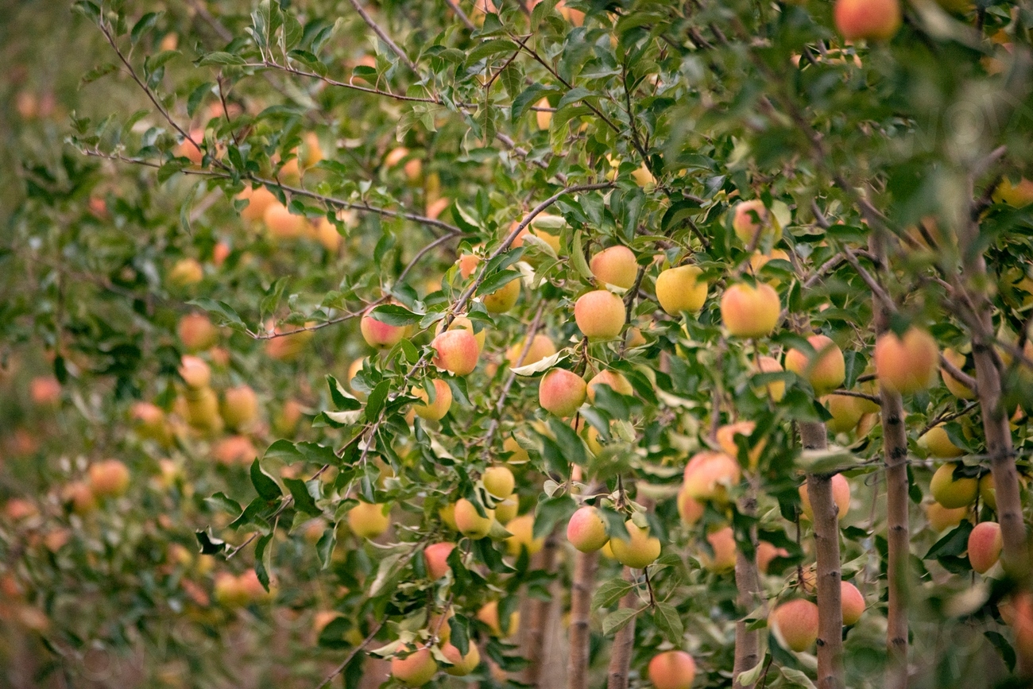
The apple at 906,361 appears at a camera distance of 4.7 feet.
